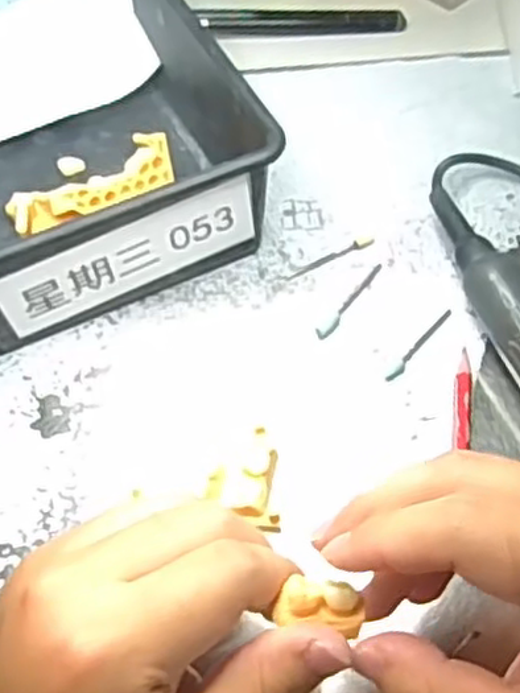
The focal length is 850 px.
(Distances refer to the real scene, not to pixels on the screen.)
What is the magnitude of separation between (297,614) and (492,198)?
0.854ft

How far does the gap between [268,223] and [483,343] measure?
0.396 feet

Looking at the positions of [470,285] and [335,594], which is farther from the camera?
[470,285]

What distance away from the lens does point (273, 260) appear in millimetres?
409

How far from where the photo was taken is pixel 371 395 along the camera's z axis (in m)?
0.362

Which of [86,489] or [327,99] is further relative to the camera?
[327,99]

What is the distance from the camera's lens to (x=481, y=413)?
0.355 meters

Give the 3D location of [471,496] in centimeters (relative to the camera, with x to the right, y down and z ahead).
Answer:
(5.5, 3.9, 21.4)

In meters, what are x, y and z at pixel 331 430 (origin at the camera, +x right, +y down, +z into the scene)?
(0.031, 0.036, 0.355)

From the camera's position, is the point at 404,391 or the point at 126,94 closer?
the point at 404,391

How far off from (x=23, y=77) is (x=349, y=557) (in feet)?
1.102

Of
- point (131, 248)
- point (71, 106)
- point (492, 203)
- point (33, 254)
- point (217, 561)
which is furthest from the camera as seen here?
point (71, 106)

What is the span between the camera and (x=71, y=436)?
0.361 m

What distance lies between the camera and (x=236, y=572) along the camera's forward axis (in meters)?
0.230

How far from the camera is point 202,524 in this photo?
9.69 inches

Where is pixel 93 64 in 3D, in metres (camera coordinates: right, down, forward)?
(-0.085, -0.144, 0.468)

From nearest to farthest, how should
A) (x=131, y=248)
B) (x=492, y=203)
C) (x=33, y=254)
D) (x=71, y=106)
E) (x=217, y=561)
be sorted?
(x=217, y=561) < (x=33, y=254) < (x=131, y=248) < (x=492, y=203) < (x=71, y=106)

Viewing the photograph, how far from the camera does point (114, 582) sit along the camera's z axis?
228 millimetres

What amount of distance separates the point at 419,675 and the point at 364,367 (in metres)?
0.169

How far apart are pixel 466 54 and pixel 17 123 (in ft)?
0.809

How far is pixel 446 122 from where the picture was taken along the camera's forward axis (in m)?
0.452

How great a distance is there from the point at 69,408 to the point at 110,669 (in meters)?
0.171

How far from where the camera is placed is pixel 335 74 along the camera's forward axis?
19.17 inches
